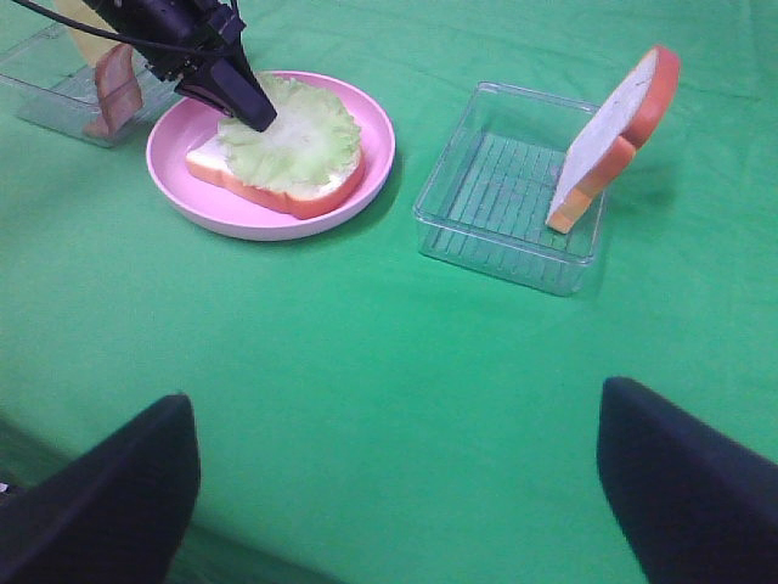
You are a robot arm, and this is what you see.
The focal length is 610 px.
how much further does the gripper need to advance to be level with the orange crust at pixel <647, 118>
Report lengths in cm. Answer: 31.3
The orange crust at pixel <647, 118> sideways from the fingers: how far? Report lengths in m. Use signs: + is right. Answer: +0.179
